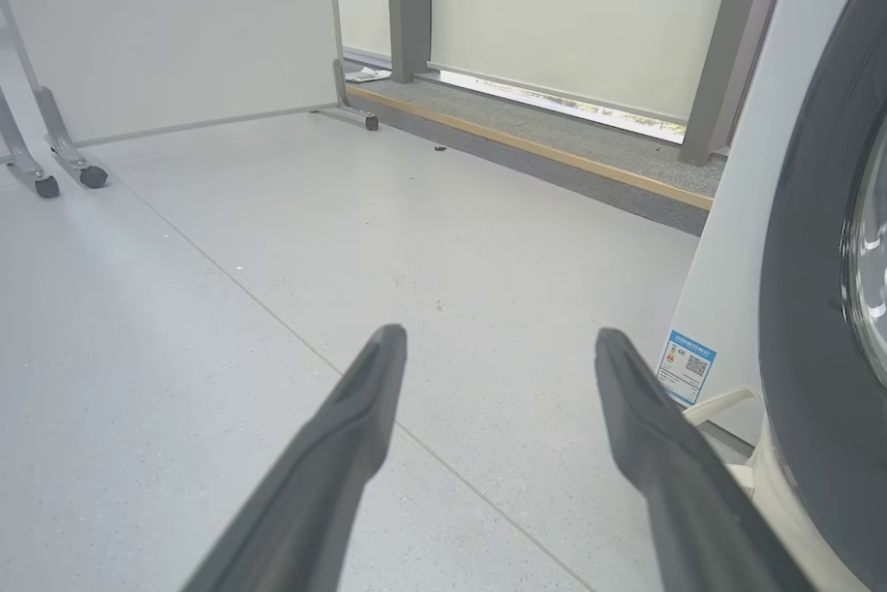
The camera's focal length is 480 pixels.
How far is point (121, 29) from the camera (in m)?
1.31
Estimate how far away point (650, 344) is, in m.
0.92
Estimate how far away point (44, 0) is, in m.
1.16
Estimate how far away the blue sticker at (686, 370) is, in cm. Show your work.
True span: about 6.7 cm
Endpoints: (661, 360), (705, 378)
Apparent span = sqrt((705 - 661)^2 + (378 - 360)^2) = 48 px
Distance = focal length * true span / apparent span = 480 * 6.7 / 48 = 67.0 cm
